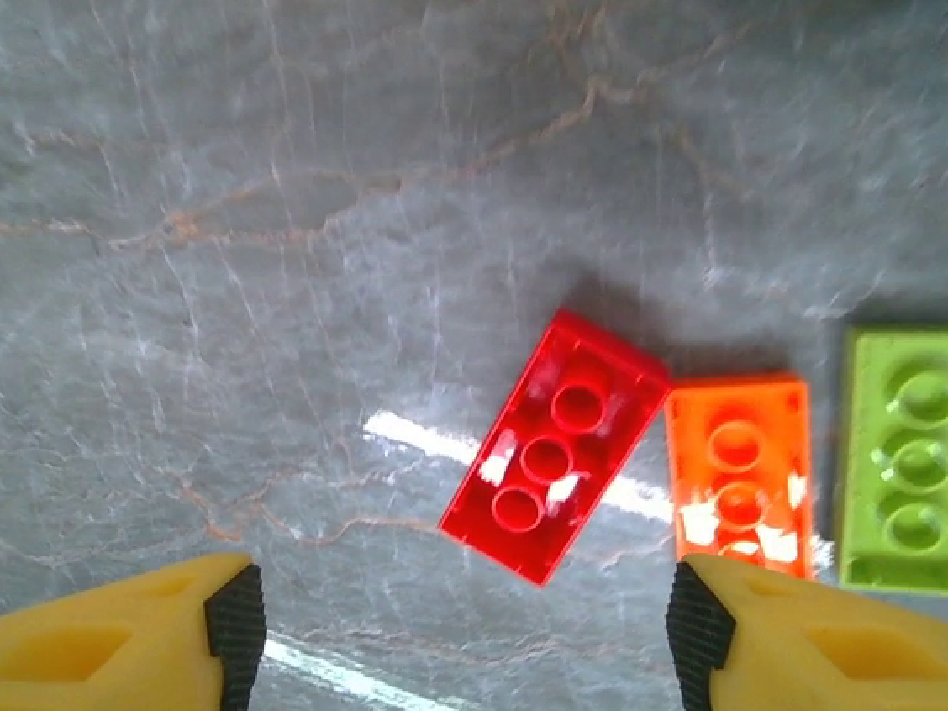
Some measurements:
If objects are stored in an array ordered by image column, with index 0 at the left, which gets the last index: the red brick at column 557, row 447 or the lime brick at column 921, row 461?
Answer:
The lime brick
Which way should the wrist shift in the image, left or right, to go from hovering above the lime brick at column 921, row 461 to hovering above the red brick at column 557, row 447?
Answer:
Left
